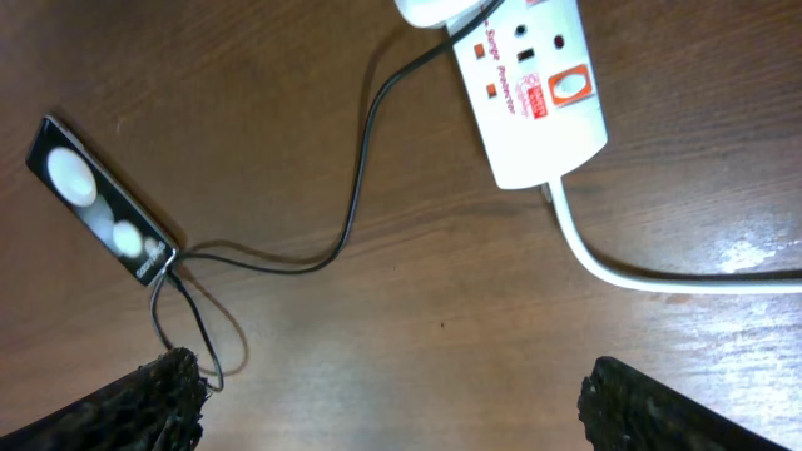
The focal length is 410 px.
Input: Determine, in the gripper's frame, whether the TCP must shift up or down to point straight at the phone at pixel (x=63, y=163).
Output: down
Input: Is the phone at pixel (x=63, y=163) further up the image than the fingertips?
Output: yes
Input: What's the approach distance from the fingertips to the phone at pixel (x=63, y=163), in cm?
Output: 28.7 centimetres
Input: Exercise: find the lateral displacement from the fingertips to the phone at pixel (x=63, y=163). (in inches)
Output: left: 12.2 inches
